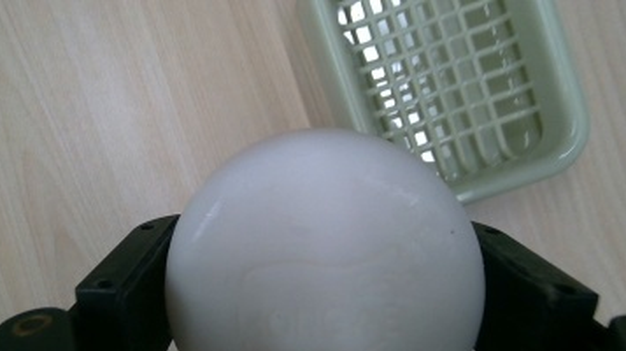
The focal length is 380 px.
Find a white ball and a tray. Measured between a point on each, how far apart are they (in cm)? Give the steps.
White ball: pixel (325, 283), depth ≈ 6.6 cm
Tray: pixel (467, 97), depth ≈ 16.1 cm
Gap in the image plane ≈ 9.5 cm
Depth gap = 16.1 - 6.6 = 9.5 cm
Total distance = √(gap in the image plane² + depth gap²) = √(9.5² + 9.5²) = 13.4 cm
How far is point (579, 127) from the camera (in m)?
0.141
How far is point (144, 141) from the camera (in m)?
0.185
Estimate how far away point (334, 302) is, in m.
0.066
